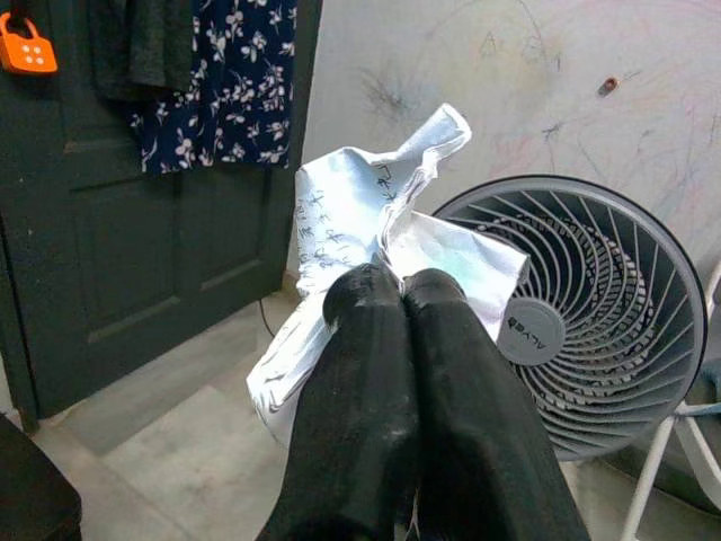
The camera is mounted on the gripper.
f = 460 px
the spot at 106,375 z-depth - 39.4 inches
depth to the spot at 225,178 - 43.2 inches
the spot at 106,375 → the spot at 225,178 length - 20.3 inches
the spot at 649,330 z distance from camera - 14.2 inches
the spot at 649,330 / the spot at 279,143 distance - 34.6 inches
camera-to-spot at 269,36 distance - 37.2 inches
depth reading for the spot at 24,346 - 32.5 inches
camera proximity the spot at 279,143 vs the spot at 507,253 - The spot at 507,253
